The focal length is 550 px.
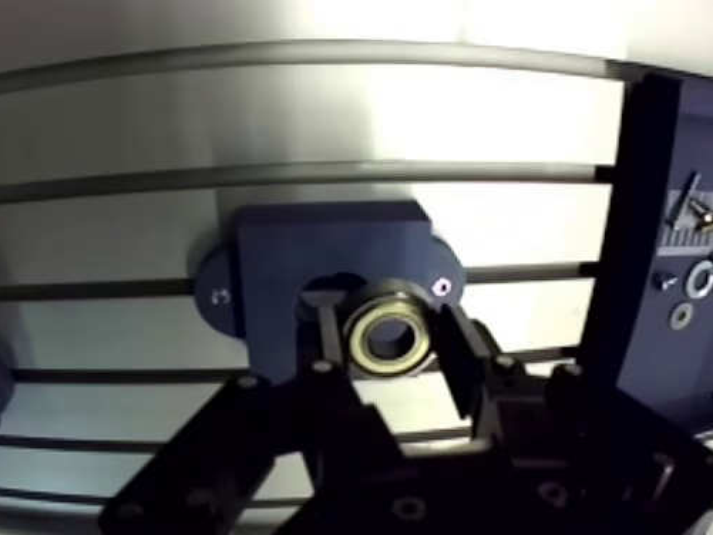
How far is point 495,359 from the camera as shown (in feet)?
0.463

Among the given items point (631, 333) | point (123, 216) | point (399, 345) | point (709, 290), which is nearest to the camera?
point (399, 345)

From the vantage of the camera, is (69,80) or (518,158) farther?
(518,158)

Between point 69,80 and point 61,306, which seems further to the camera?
point 61,306

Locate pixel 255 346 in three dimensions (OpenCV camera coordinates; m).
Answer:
(-0.042, 0.033, 0.222)

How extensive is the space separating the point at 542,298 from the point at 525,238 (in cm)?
3.6

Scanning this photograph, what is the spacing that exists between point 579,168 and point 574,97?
39 millimetres

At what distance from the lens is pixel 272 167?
0.224m

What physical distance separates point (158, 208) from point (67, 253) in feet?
0.163

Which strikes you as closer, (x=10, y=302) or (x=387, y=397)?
(x=10, y=302)

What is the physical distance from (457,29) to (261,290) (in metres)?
0.131

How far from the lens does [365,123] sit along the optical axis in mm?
213

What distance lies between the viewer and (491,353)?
0.147 m

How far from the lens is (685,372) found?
0.980 feet

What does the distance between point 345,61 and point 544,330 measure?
0.166m

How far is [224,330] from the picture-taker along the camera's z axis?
0.235 meters

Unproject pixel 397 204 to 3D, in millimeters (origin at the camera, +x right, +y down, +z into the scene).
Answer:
(17, -26, 226)

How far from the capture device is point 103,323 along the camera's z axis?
23.7 centimetres

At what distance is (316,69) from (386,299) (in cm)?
9.4

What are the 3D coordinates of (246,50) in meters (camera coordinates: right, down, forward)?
(-0.042, -0.086, 0.202)

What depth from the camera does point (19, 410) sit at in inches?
9.96

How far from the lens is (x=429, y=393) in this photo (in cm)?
27.9

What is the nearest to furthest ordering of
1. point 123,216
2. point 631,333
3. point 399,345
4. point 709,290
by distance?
point 399,345
point 123,216
point 631,333
point 709,290
